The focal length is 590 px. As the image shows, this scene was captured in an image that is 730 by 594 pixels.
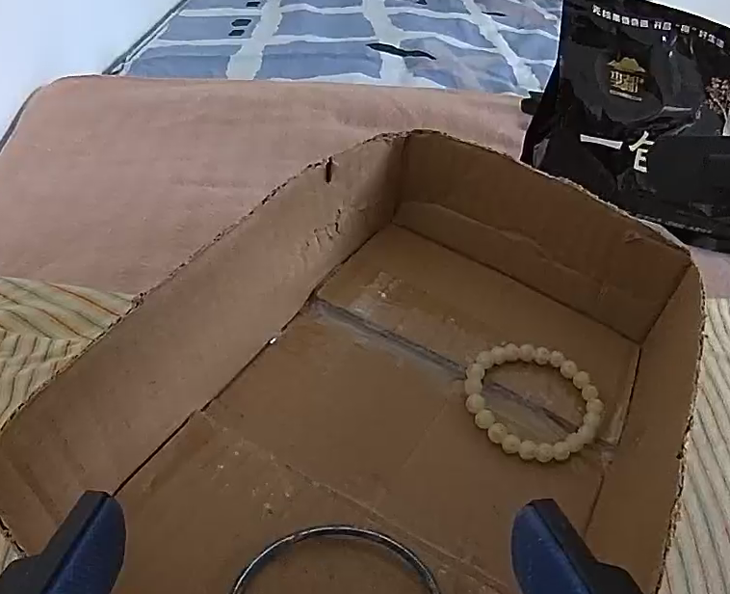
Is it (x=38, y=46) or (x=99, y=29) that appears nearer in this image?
(x=38, y=46)

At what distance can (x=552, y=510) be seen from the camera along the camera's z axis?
101mm

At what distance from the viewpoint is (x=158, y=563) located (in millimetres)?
176

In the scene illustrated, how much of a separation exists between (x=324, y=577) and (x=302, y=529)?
0.061ft

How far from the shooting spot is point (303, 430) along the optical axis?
0.741 ft

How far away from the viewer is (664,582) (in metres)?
0.19

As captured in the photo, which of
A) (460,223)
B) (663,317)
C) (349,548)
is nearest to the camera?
(349,548)

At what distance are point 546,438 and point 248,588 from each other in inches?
5.27

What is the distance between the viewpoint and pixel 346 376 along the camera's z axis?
0.25 m

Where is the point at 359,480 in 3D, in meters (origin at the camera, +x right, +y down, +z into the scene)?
(-0.001, 0.067, 0.212)

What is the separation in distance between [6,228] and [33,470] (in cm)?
22.5

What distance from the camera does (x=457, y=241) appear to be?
31.7 centimetres

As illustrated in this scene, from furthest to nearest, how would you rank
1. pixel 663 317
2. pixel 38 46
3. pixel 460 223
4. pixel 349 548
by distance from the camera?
pixel 38 46
pixel 460 223
pixel 663 317
pixel 349 548

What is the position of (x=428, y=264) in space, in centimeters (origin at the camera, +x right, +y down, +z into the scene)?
(3.3, -1.7, 30.7)

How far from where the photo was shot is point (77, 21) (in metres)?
0.50

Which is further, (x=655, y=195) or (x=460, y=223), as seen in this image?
(x=655, y=195)

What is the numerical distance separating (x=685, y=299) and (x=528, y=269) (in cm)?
8.8

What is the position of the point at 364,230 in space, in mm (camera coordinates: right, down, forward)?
(0, -34, 309)

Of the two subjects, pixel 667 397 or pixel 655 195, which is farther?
pixel 655 195

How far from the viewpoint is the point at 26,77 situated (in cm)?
42.2

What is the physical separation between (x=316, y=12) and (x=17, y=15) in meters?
0.45

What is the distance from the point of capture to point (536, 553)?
0.316 ft

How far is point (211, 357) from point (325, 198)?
0.302 feet
